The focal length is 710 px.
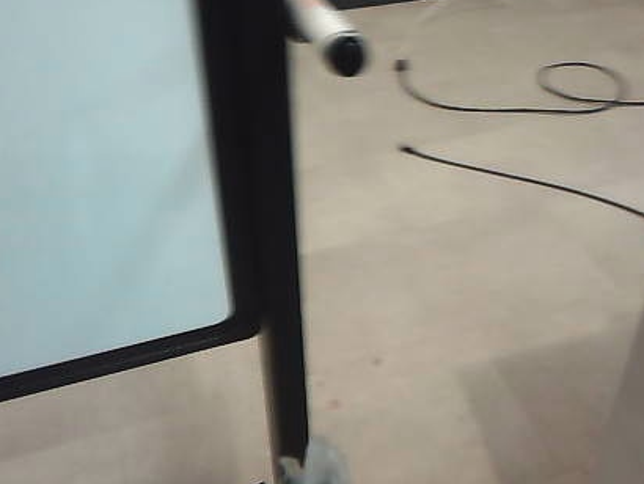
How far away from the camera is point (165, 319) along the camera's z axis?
0.379m

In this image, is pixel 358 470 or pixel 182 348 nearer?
pixel 182 348

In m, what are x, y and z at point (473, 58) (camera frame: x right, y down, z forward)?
(0.462, -0.559, 2.133)

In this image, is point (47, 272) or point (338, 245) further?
point (338, 245)

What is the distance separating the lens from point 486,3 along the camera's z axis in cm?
245.6

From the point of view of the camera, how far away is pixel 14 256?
33.3 cm

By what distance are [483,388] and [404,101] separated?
0.999m

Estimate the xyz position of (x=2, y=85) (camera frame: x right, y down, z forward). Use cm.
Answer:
(-12.3, -6.1, 28.3)

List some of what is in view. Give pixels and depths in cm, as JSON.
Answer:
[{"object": "black frame post", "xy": [255, 148], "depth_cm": 31.7}, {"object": "pen", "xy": [319, 25], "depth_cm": 26.2}]

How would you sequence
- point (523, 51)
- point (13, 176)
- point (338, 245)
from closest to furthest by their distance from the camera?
point (13, 176), point (338, 245), point (523, 51)

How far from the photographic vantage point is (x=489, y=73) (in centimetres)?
205.4

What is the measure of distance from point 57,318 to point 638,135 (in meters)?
1.695

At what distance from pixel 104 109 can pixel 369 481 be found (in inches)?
34.15

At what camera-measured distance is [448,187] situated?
1614mm

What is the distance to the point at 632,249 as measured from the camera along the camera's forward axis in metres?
1.416

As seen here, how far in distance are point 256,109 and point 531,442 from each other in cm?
92.6

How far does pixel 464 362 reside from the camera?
3.974 ft

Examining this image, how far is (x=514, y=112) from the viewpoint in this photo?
6.127 feet
